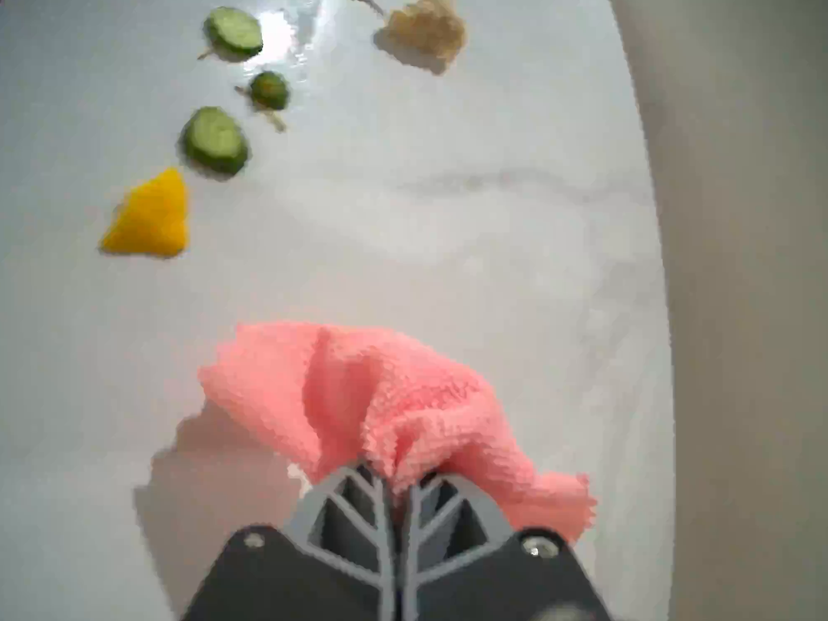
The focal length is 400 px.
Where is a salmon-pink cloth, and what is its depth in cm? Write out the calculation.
Position in the image: (367, 394)
Endpoints: (388, 481), (419, 342)
Apparent span = √((419 − 388)² + (481 − 342)²) = 142 px
Physical span ≈ 4.0 cm
Depth = focal length × physical span / apparent span = 400 × 4.0 / 142 = 11.3 cm
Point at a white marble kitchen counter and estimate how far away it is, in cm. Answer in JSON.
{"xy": [454, 228], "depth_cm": 27.3}
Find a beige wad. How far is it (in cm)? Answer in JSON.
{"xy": [424, 25], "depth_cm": 25.0}
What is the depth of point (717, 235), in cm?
74.8
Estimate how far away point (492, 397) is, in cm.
11.2
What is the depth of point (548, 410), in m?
0.333
